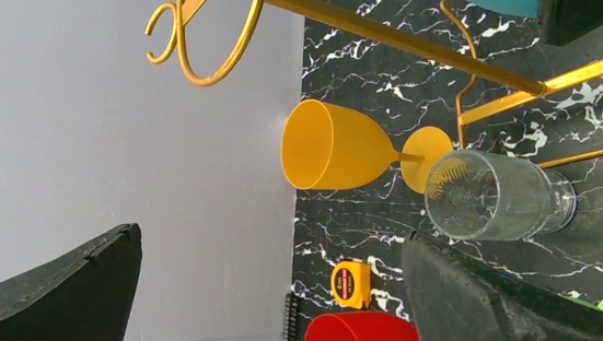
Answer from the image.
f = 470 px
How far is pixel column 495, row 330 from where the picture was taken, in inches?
About 3.5 in

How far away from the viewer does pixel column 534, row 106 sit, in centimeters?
About 43.8 cm

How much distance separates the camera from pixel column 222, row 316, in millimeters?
About 674 mm

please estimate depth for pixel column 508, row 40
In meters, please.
About 0.464 m

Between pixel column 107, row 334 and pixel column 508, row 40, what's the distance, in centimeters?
About 45.7 cm

